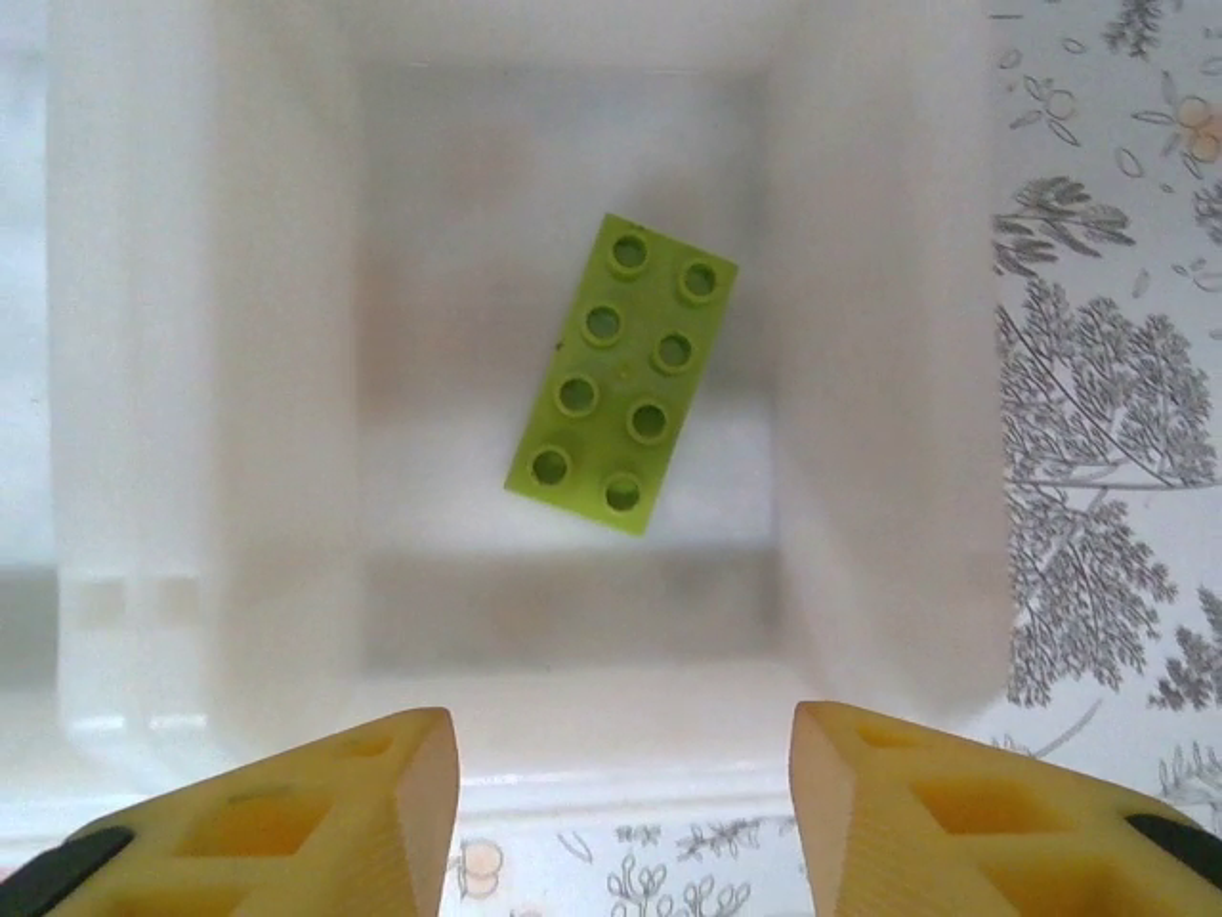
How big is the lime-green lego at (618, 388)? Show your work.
Physical size ≈ 6.2 cm
Edges: (573, 513), (672, 240)
Apparent size = √((672 − 573)² + (513 − 240)²) = 290 px
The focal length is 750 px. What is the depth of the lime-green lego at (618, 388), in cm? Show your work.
Distance from the camera = focal length × physical size / apparent size = 750 × 6.2 / 290 = 16.0 cm
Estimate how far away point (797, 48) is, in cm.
16.0
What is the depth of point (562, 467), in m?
0.158
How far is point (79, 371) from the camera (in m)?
0.096
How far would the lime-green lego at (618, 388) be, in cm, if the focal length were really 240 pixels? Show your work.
Distance from the camera = focal length × physical size / apparent size = 240 × 6.2 / 290 = 5.1 cm
